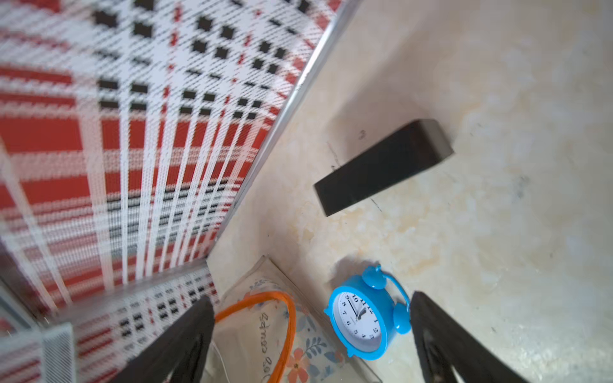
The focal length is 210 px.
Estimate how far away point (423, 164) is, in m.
0.19
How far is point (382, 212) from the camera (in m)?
0.32
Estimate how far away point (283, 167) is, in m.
0.47
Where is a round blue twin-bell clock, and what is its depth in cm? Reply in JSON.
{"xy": [362, 321], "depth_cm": 33.6}
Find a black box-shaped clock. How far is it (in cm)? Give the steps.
Pixel: (382, 166)
Edge pixels: (372, 146), (391, 186)
Span in the image = sqrt((391 - 372)^2 + (186 - 146)^2) = 44 px
True span ≈ 4.1 cm
Depth = focal length * true span / span in the image = 210 * 4.1 / 44 = 19.6 cm
